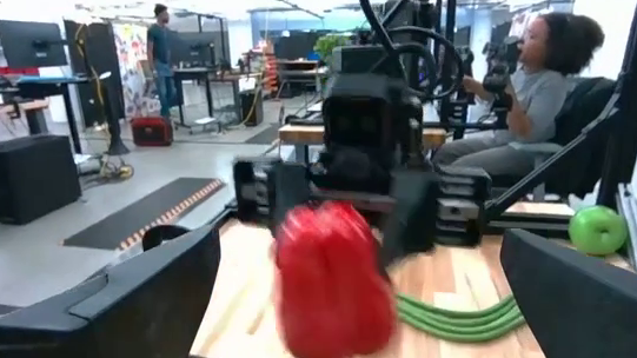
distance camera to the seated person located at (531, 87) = 1.72 metres.
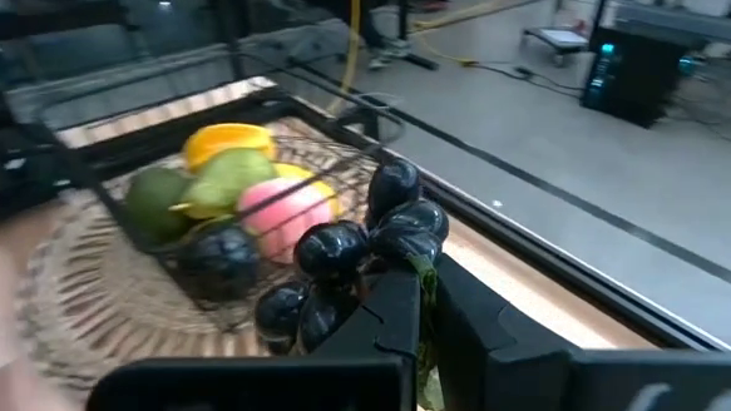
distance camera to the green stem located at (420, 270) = 0.09 metres.
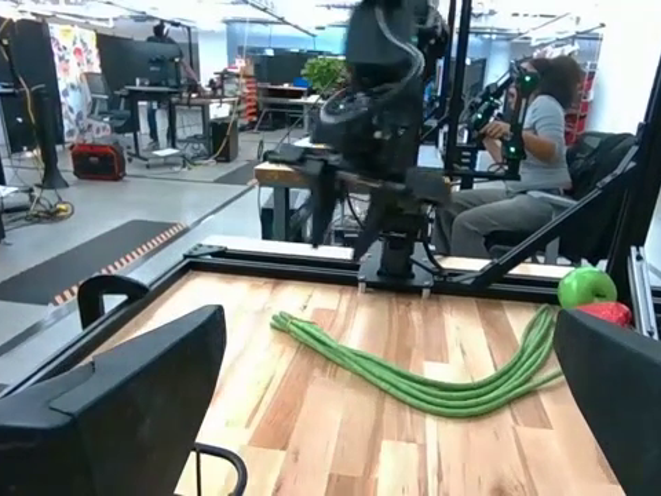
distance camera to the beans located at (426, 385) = 0.50 metres.
